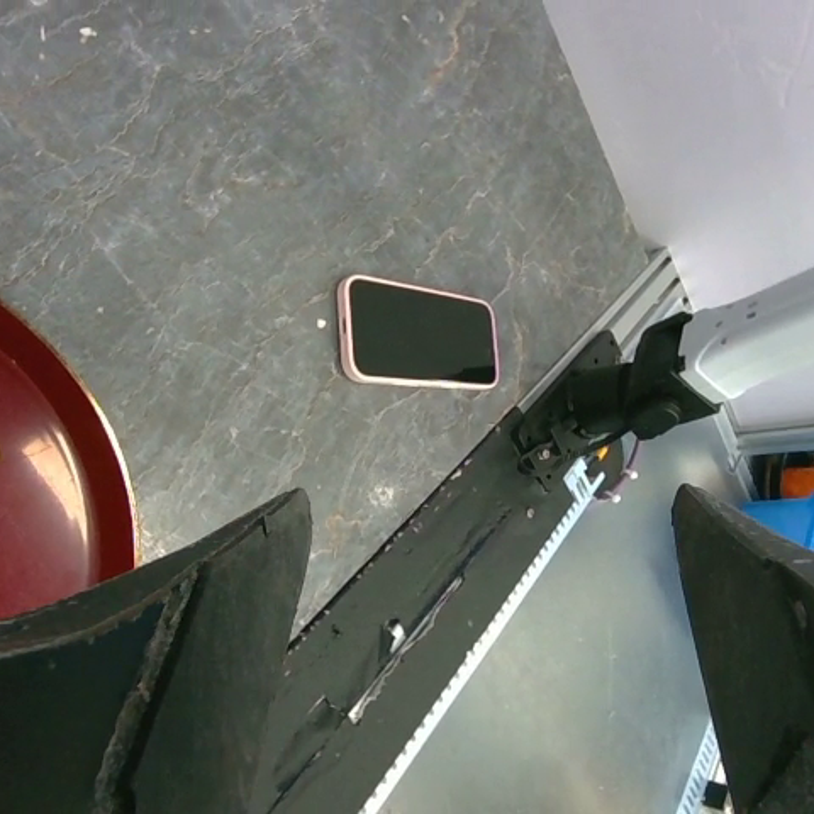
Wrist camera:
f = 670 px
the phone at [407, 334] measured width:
7.7 centimeters
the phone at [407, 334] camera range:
49.2 centimeters
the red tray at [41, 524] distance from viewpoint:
31.4 centimeters
